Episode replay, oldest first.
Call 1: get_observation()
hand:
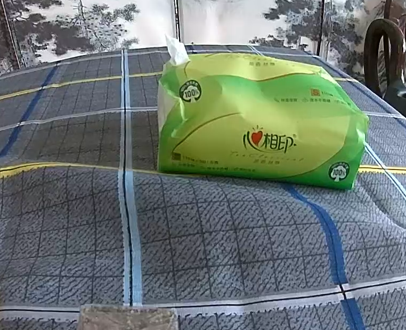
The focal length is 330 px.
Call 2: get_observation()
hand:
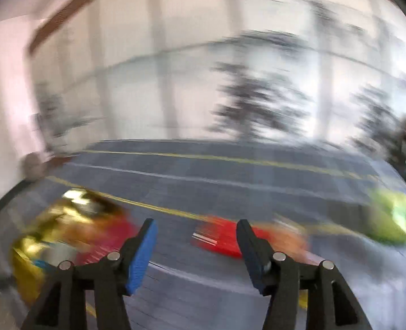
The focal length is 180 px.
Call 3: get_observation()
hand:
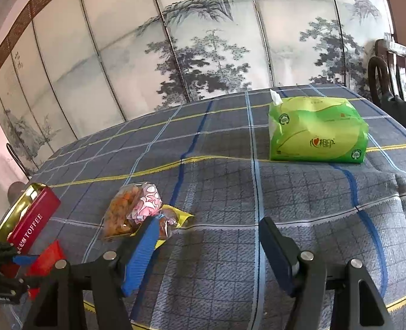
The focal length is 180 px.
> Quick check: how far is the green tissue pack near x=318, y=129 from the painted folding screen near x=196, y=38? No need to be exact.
896 millimeters
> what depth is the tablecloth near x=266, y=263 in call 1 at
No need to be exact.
152 millimeters
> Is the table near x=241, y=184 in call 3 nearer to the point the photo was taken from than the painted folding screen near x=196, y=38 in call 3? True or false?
True
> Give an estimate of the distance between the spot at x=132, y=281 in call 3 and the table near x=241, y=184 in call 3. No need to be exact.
162 millimeters
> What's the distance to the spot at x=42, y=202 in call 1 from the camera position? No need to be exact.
179 millimeters
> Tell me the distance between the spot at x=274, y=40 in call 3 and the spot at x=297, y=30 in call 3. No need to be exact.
161 millimeters
